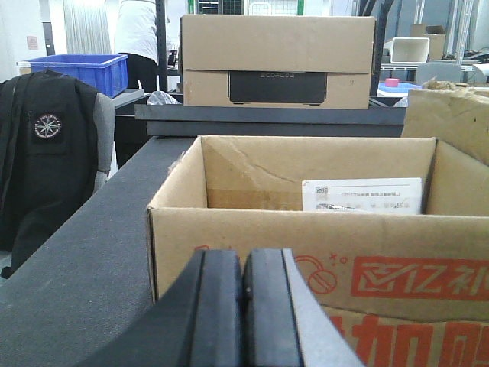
Q: Give me the width of the box at (265, 61), please. Round it. Say it as you would aloud.
A: twenty-one centimetres
Q: Measure longest side of the box at (265, 61). Round it. Say it as you would aloud.
A: forty-six centimetres
